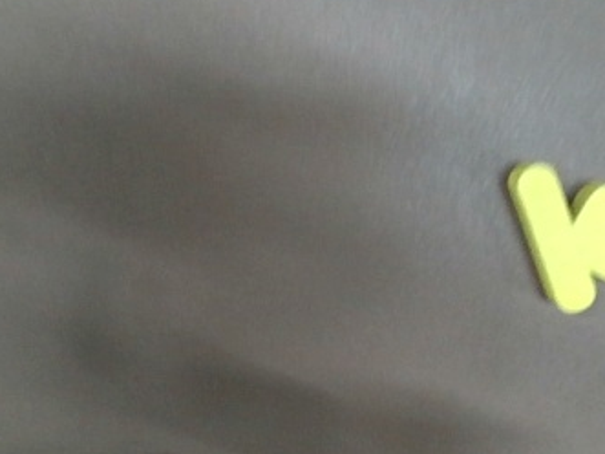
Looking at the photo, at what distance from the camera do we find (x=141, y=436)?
164mm

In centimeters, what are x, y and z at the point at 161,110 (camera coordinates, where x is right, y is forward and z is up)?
(-3.0, 15.3, 2.5)

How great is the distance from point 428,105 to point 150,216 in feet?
0.21

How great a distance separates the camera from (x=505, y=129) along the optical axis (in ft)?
0.50

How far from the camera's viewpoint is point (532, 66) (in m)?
0.15

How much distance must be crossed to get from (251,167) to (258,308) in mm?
32

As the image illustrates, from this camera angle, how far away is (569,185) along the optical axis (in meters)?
0.15

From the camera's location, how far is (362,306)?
0.523 feet

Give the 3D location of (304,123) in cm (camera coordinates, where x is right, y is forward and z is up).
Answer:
(0.0, 15.3, 2.2)

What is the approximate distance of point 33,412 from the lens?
16.3 centimetres

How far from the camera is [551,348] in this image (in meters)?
0.16

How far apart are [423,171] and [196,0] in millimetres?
60

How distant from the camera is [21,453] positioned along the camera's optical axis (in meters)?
0.17

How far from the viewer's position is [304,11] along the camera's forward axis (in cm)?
15.0

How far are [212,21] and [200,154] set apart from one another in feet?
0.09

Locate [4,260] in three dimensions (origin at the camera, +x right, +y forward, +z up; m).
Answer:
(-0.067, 0.157, -0.008)

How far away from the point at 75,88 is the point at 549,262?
10.8 cm

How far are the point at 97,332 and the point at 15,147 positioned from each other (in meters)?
0.04
